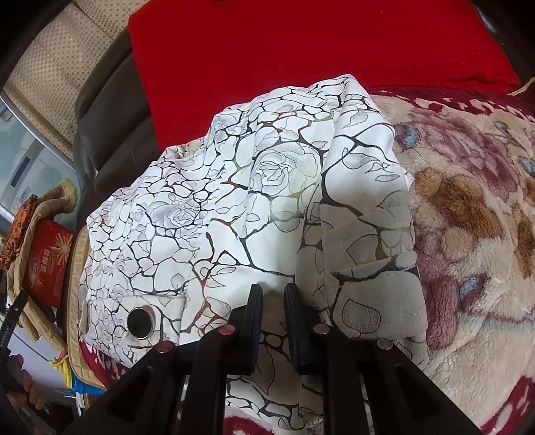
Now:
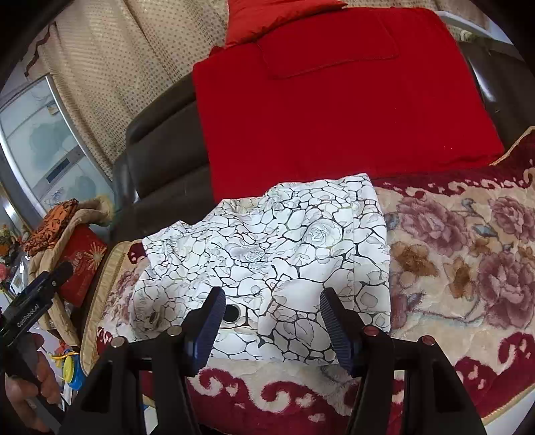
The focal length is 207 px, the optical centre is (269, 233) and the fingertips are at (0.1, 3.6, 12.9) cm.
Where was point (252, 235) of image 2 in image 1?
[189, 183]
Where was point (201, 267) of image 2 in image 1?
[124, 239]
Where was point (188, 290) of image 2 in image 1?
[108, 277]
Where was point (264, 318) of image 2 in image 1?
[189, 337]
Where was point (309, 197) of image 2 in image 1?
[259, 112]
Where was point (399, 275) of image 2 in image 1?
[440, 234]
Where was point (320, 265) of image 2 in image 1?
[281, 234]
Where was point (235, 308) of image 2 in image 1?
[147, 315]
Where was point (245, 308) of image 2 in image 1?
[161, 315]
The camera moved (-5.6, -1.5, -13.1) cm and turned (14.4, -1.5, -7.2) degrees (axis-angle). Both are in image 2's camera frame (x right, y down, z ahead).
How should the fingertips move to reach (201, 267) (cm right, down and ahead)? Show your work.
Same point in image 1: (124, 239)
Lens distortion: too large to triangulate
Depth by eye ≈ 33.1 cm
Right of the camera ≈ -11.5 cm
Down from the camera ≈ 5.7 cm
Offset = (right, down, depth) − fingertips = (-11.5, 5.7, 33.1) − (0.1, 3.6, 12.9) = (-11.6, 2.1, 20.2) cm
If I closed now, would that point be between the fingertips? no
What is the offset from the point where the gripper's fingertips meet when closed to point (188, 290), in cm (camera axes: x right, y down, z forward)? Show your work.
Same point in image 1: (108, 277)
Lens distortion: too large to triangulate
Depth by eye ≈ 30.5 cm
Right of the camera ≈ -13.1 cm
Down from the camera ≈ 9.2 cm
Offset = (right, down, depth) − fingertips = (-13.1, 9.2, 30.5) − (0.1, 3.6, 12.9) = (-13.2, 5.6, 17.6) cm
If I closed now, would that point be between the fingertips? no
